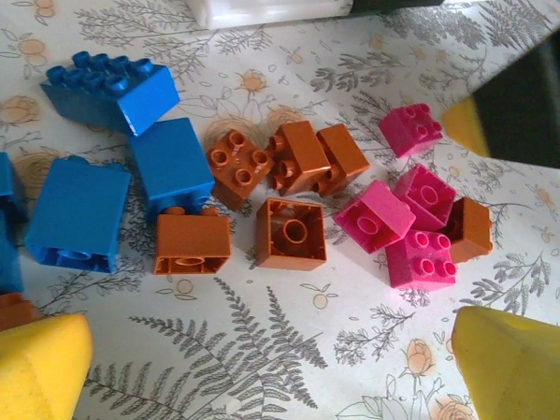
**In a Ken Burns effect going from the orange lego near column 193, row 242 to the orange-brown lego near column 291, row 238, does the view drift right or left? Format: JSON**
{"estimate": "right"}

**Tallying items from right to left across the image, does the pink lego near column 376, row 218 get tallied before the orange lego near column 193, row 242? Format: JSON**
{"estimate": "yes"}

**Suppose the robot spins its wrist half a turn around the camera's viewing axis. Would the pink lego near column 376, row 218 then appear right or left of the orange-brown lego near column 291, row 238? Format: JSON**
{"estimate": "left"}

